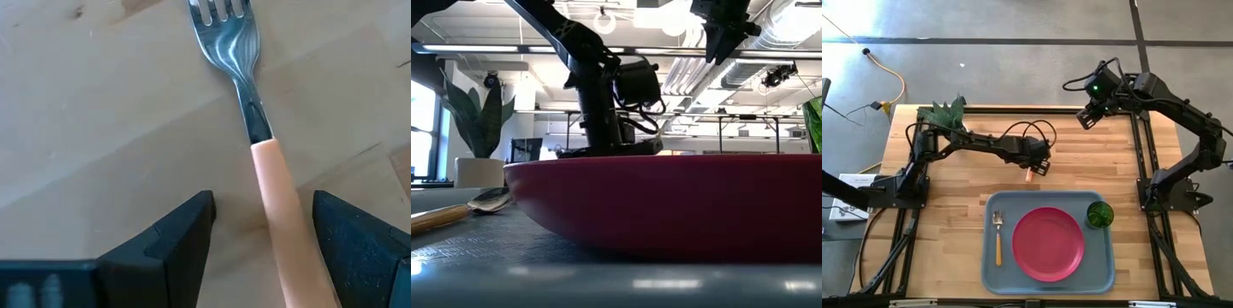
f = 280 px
The straight-line distance between the gripper tips and the fork at 256,137 is 3 cm.
